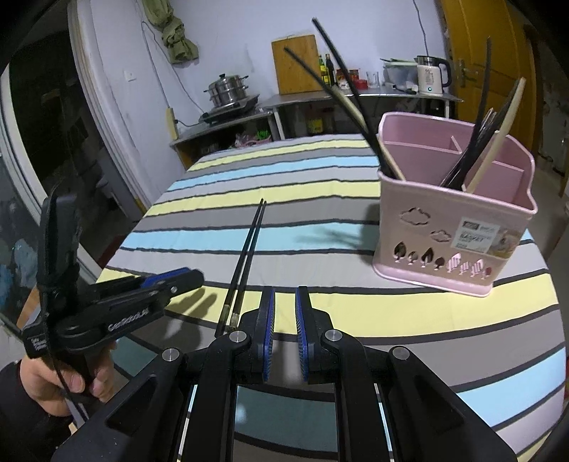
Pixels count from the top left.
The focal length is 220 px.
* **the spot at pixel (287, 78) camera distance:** 121.9 centimeters
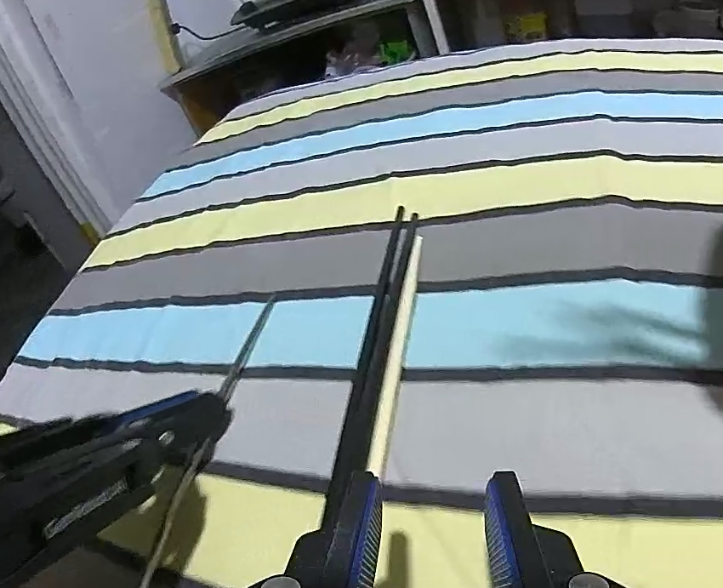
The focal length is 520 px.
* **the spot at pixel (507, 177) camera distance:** 28.6 centimeters
